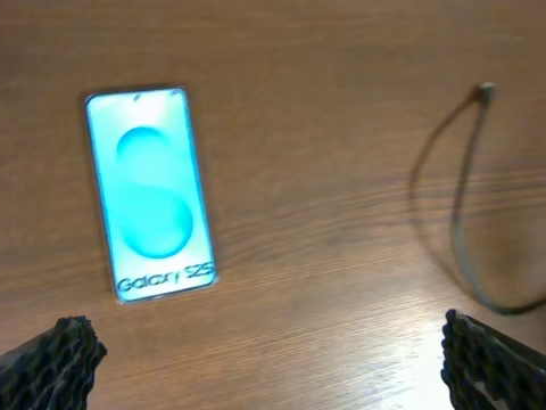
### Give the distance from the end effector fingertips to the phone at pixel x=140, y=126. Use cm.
21.7

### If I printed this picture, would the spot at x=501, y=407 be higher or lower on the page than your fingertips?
lower

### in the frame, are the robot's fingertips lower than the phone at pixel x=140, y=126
yes

